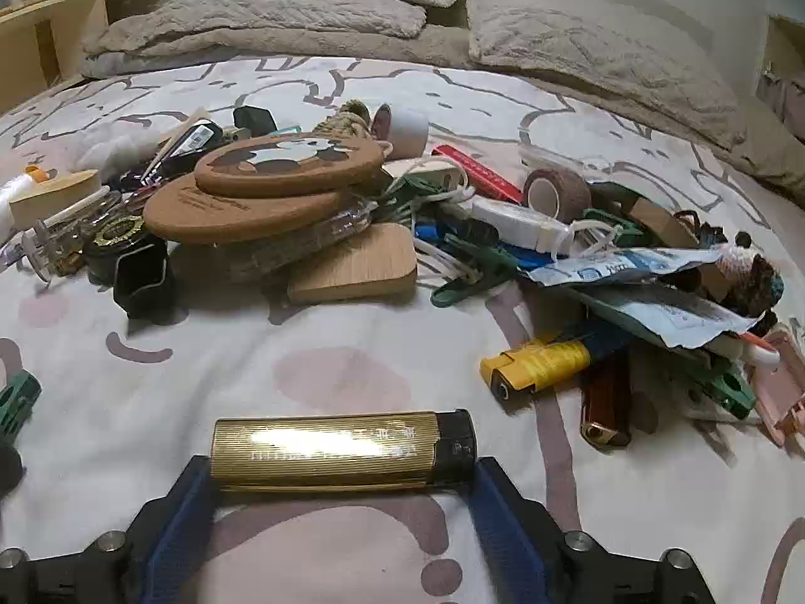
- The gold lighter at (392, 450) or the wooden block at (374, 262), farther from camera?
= wooden block
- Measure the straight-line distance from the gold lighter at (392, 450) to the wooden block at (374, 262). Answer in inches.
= 3.3
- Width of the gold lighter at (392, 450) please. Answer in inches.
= 0.9
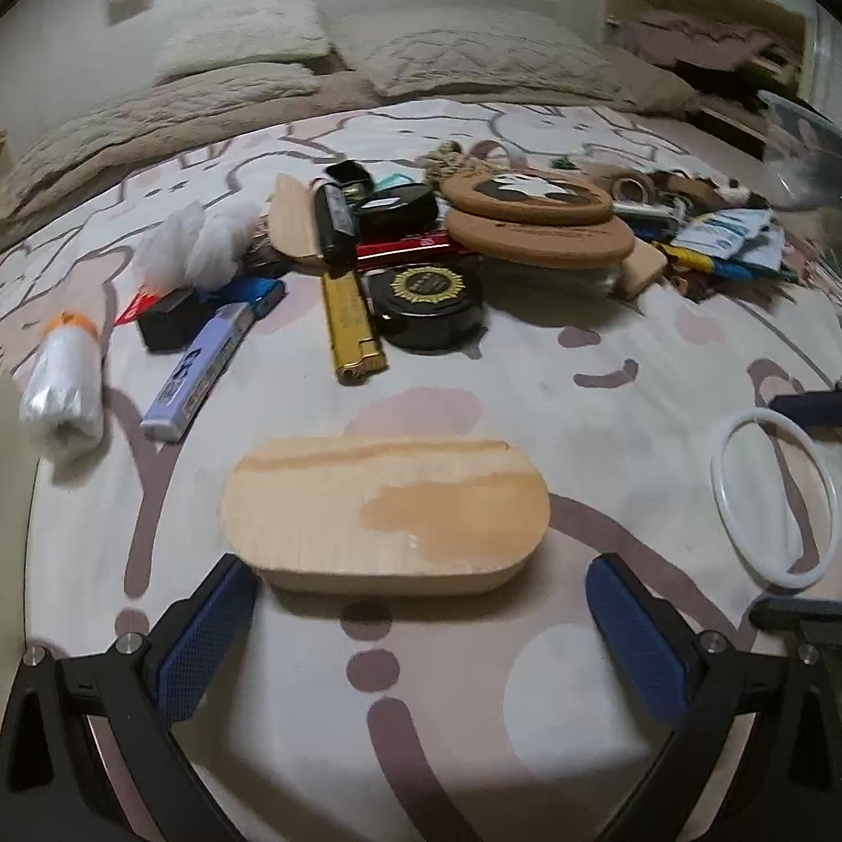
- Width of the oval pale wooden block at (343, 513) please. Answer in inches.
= 1.6
